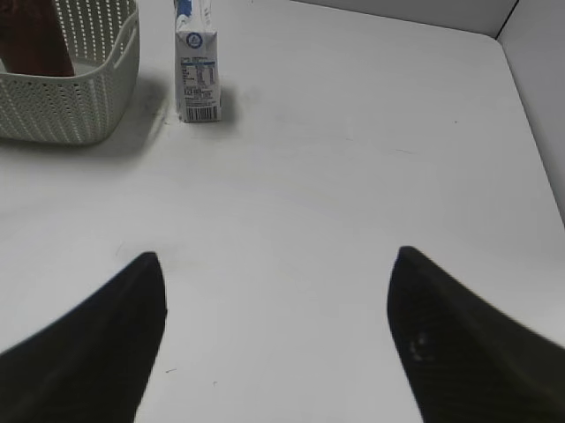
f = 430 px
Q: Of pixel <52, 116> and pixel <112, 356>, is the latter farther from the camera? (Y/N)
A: N
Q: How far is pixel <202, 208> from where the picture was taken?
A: 0.381 metres
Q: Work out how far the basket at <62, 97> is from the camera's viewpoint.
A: 0.347 metres
